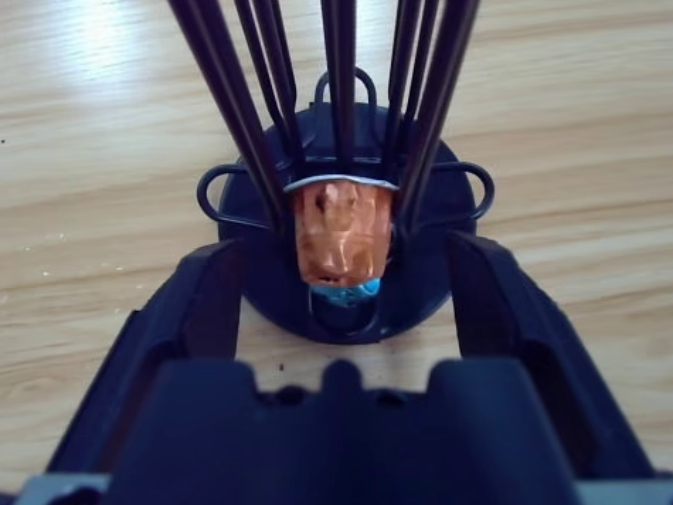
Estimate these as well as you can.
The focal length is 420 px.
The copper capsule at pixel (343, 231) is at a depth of 4 inches.
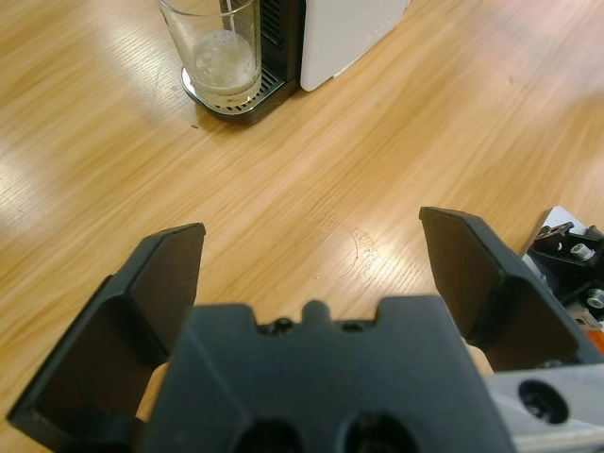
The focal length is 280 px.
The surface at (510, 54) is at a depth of 14 inches.
